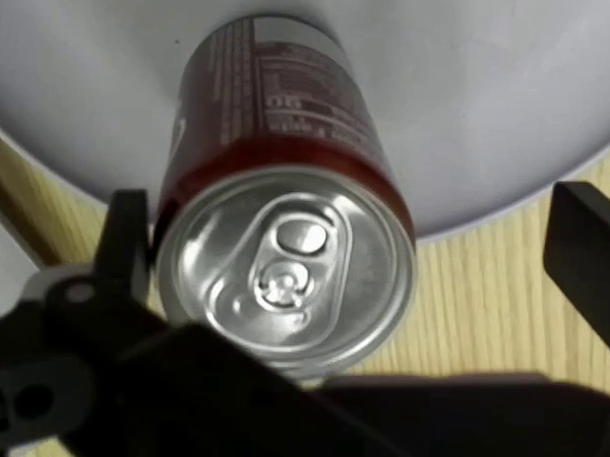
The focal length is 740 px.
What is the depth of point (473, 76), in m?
0.24
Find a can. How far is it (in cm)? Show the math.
Pixel: (286, 233)
Edges: (166, 174), (410, 219)
Size in the image = √((410 − 166)² + (219 − 174)²) = 248 px
Actual size ≈ 5.2 cm
Distance from the camera = focal length × actual size / size in the image = 740 × 5.2 / 248 = 15.5 cm
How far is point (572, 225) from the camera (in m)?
0.15
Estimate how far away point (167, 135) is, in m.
0.25
